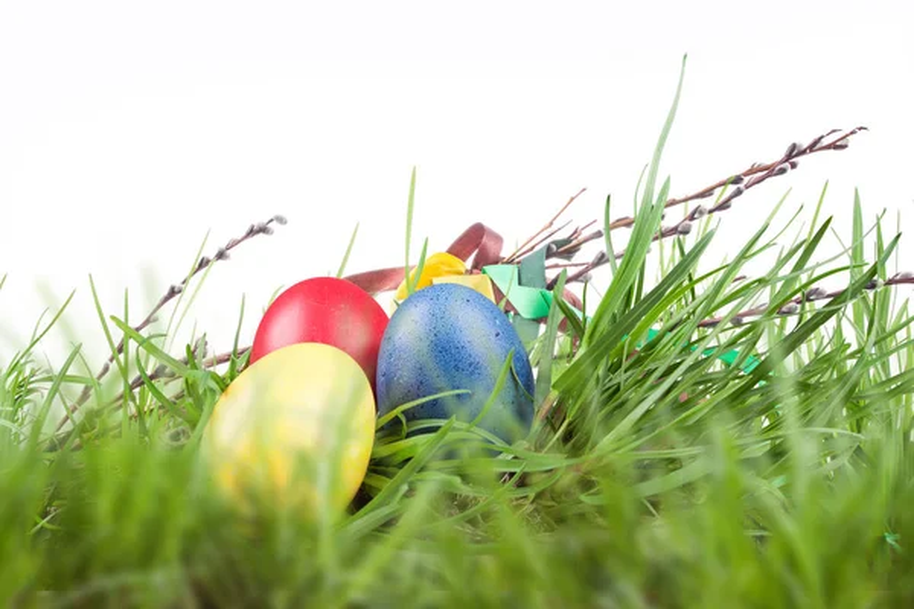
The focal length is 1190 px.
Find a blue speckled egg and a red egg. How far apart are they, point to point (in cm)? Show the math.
Blue speckled egg: at (454, 361), depth ≈ 34.8 cm
Red egg: at (325, 320), depth ≈ 37.4 cm
Difference in the image plane ≈ 4.2 cm
Depth difference = 37.4 - 34.8 = 2.6 cm
Distance = √(difference in the image plane² + depth difference²) = √(4.2² + 2.6²) = 4.9 cm
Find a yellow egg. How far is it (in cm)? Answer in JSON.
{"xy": [294, 430], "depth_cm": 30.5}
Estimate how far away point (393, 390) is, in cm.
35.5
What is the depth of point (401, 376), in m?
0.35
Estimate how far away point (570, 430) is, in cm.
35.7
